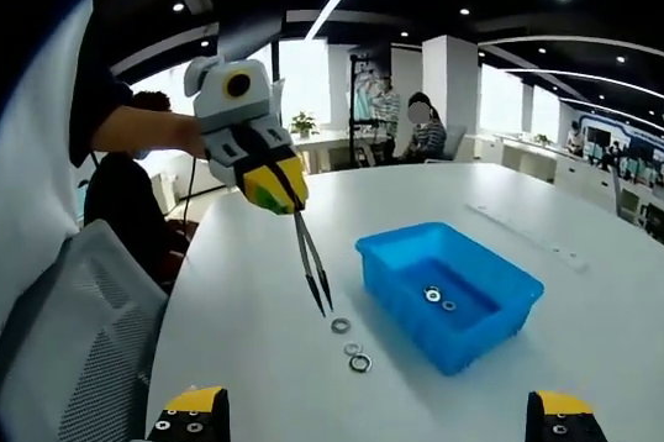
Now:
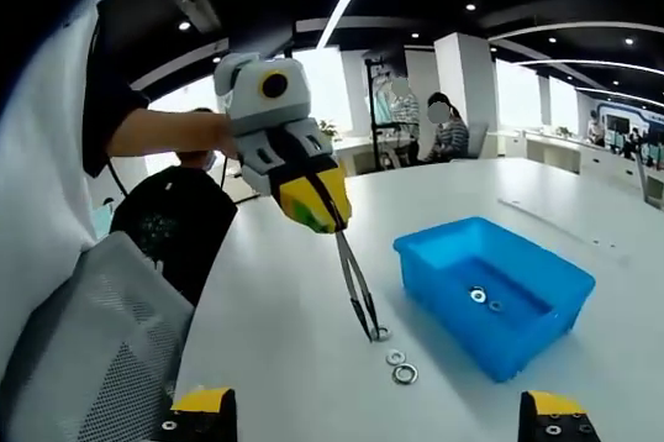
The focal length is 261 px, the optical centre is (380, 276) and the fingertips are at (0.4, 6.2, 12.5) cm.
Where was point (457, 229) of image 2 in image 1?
[418, 232]
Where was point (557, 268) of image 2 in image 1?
[508, 274]
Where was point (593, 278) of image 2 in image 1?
[542, 285]
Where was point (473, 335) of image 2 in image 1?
[425, 331]
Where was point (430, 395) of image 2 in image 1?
[383, 384]
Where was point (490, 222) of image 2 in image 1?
[451, 228]
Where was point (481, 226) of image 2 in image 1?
[442, 231]
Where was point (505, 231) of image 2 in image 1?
[463, 237]
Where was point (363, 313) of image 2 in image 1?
[318, 291]
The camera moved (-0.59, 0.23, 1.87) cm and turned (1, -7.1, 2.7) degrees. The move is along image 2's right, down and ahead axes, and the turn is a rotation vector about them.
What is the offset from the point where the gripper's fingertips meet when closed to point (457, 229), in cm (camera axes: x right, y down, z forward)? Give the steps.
Same point in image 1: (418, 232)
Lens distortion: small
Corrected for the turn = (418, 232) rotated by (-1, 7.1, -2.7) degrees = (450, 233)
Disparity in x = 450 - 457 = -7 px, too small to triangulate
Depth ~ 28.6 cm
Right of the camera ~ 8.8 cm
Down from the camera ~ -5.5 cm
From the fingertips = (right, down, depth) - fingertips = (8.8, -5.5, 28.6) - (0.4, 6.2, 12.5) = (8.4, -11.7, 16.1) cm
Between the fingers? no
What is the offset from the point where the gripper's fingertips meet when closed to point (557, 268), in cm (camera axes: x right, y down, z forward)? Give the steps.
Same point in image 1: (508, 274)
Lens distortion: too large to triangulate
Depth ~ 20.3 cm
Right of the camera ~ 16.5 cm
Down from the camera ~ -0.8 cm
From the fingertips = (right, down, depth) - fingertips = (16.5, -0.8, 20.3) - (0.4, 6.2, 12.5) = (16.1, -7.0, 7.8) cm
Between the fingers? no
